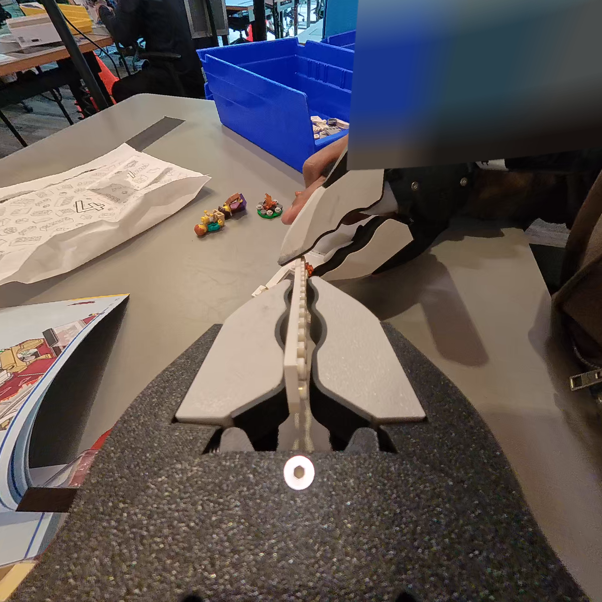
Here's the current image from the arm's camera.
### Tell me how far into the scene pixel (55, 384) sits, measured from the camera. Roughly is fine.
approximately 19 centimeters

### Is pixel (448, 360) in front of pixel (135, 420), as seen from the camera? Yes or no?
no

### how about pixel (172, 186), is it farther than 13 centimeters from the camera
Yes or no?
yes

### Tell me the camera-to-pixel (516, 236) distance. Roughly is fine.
approximately 30 centimeters

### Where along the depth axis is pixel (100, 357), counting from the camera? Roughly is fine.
approximately 20 centimeters

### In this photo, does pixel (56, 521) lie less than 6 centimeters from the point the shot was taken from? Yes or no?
no

